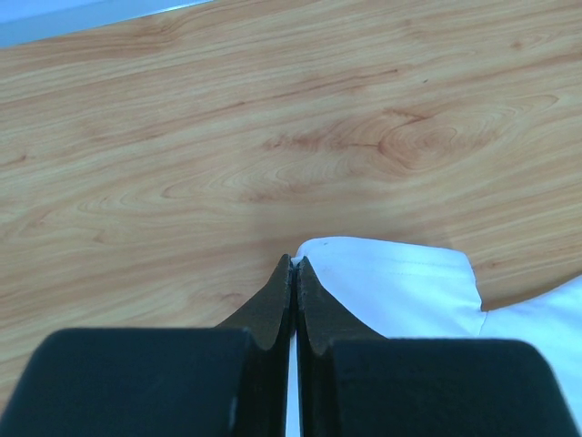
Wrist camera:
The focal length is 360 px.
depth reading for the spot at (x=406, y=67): 281 millimetres.
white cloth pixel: (x=400, y=282)
